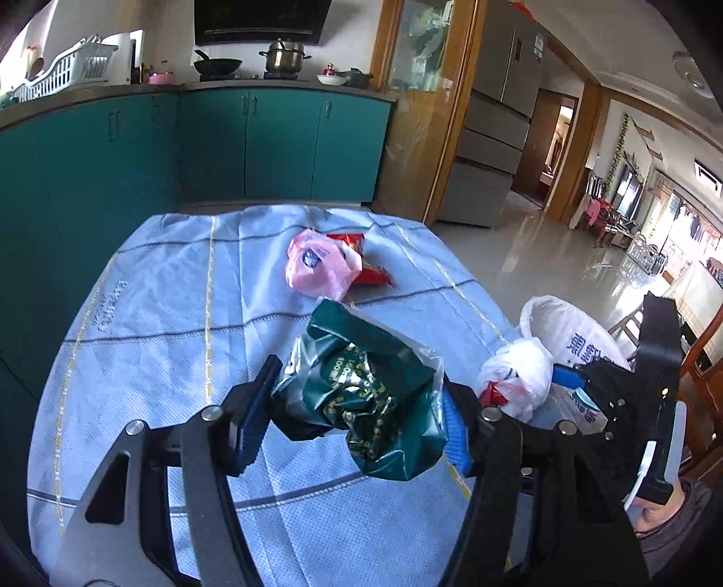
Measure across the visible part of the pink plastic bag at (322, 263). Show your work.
Physical span ≈ 6.2 cm
Edge pixels: (309, 296), (332, 240)
Span in pixels = √((332 − 309)² + (296 − 240)²) = 61 px
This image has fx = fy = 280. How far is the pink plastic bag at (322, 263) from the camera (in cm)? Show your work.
Depth = focal length × physical span ÷ span in pixels = 280 × 6.2 ÷ 61 = 28.5 cm
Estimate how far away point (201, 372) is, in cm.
20.0
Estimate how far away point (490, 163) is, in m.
1.614
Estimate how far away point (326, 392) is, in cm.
9.2
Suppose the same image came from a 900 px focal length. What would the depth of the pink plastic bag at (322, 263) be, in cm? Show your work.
Depth = focal length × physical span ÷ span in pixels = 900 × 6.2 ÷ 61 = 91.5 cm
